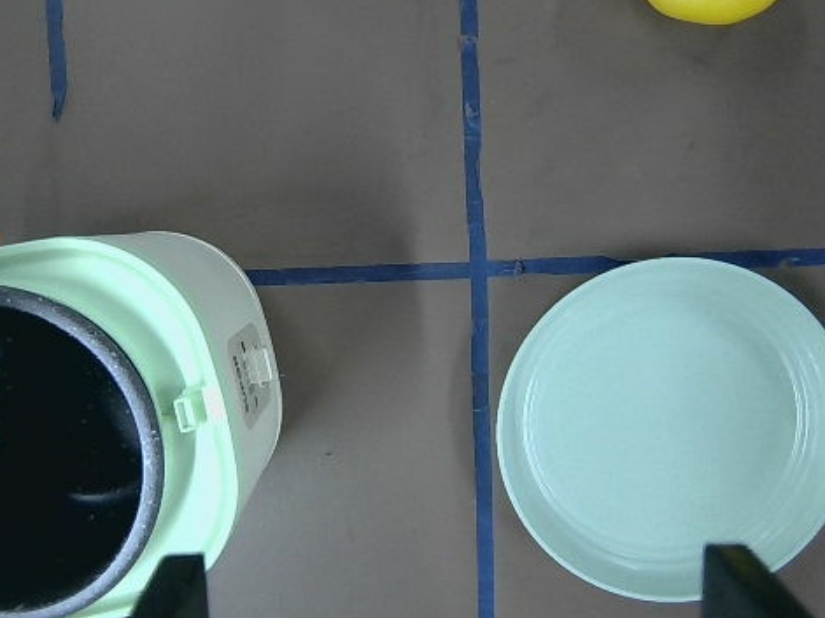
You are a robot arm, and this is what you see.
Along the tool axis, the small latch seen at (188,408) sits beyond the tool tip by 0.161 meters.
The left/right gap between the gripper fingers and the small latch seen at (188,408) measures 0.092 meters left.
